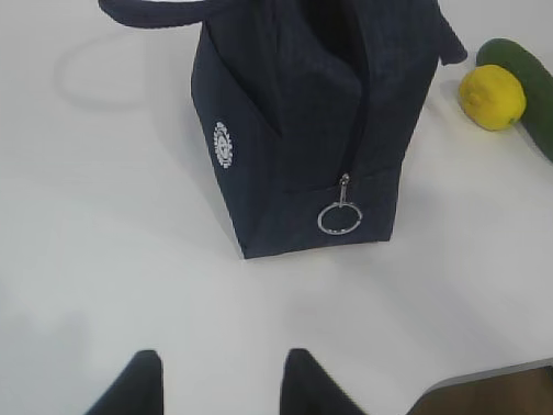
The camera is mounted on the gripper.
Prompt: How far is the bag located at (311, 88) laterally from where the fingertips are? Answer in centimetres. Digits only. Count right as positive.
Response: 5.2

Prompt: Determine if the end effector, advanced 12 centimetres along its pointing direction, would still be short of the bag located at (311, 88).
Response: Yep

